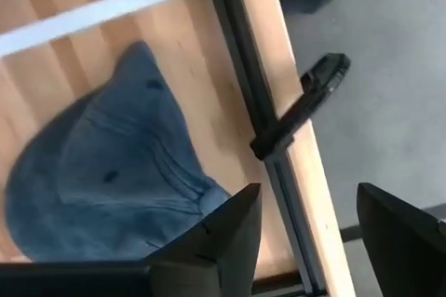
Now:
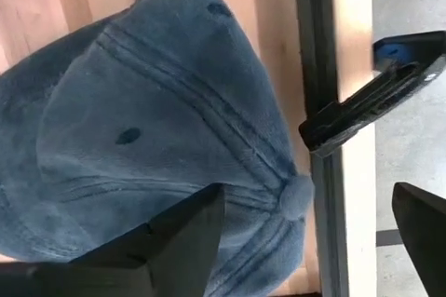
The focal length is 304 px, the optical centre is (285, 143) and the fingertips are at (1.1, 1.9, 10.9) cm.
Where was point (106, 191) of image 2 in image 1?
[109, 213]
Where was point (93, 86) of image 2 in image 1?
[86, 144]
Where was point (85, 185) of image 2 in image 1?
[95, 212]
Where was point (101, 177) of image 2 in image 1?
[103, 205]
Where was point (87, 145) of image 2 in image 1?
[88, 185]
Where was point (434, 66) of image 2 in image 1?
[333, 80]
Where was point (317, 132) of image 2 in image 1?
[262, 145]
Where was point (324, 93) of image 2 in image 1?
[263, 115]
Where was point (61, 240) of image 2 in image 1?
[89, 253]
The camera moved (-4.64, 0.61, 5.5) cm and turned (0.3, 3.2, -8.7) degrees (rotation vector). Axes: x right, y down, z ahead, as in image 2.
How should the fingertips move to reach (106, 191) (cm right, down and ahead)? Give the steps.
Match in image 1: (109, 213)
Lens distortion: small, but the shift is too small to rely on once the turn is undone
Depth ≈ 11.8 cm
Right of the camera = (x - centre x) * depth / focal length = (106 - 285) * 11.8 / 304 = -6.9 cm
Down from the camera = (y - centre y) * depth / focal length = (191 - 143) * 11.8 / 304 = 1.9 cm
From the fingertips = (right, down, depth) - fingertips = (-6.9, 1.9, 11.8) - (1.1, 1.9, 10.9) = (-8.0, 0.0, 0.9) cm
Between the fingers? no
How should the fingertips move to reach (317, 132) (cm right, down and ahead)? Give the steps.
Match in image 1: (262, 145)
Lens distortion: small
Corrected for the turn = (262, 145) rotated by (-0.3, -3.2, 8.7) degrees = (245, 142)
Shift in x = 245 - 317 = -72 px
Pixels from centre = 245 - 285 = -40 px
Depth = (focal length * move right - pixels from centre * move ahead) / shift = (304 * (-4.64) - (-40) * 5.5) / (-72) = (-1410.56 - (-220)) / (-72) = -1190.56 / (-72) = 16.5 cm
Right of the camera = (x - centre x) * depth / focal length = (317 - 285) * 16.5 / 304 = 1.7 cm
Down from the camera = (y - centre y) * depth / focal length = (132 - 143) * 16.5 / 304 = -0.6 cm
From the fingertips = (right, down, depth) - fingertips = (1.7, -0.6, 16.5) - (1.1, 1.9, 10.9) = (0.6, -2.5, 5.6) cm
Between the fingers? no
